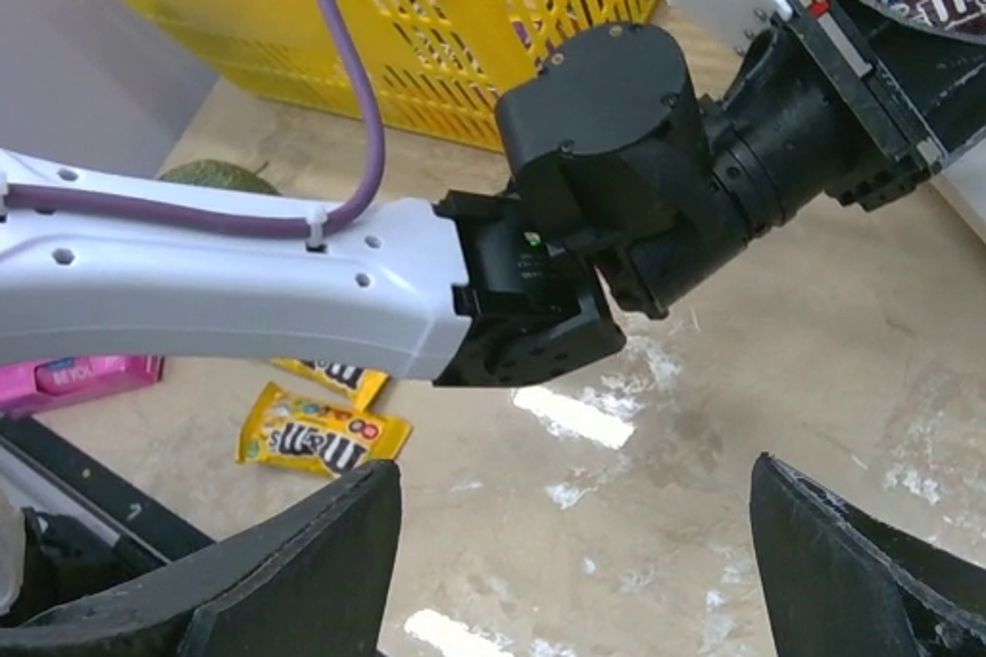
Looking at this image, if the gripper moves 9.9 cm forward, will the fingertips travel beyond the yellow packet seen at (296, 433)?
No.
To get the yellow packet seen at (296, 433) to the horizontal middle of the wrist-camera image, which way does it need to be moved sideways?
Right.
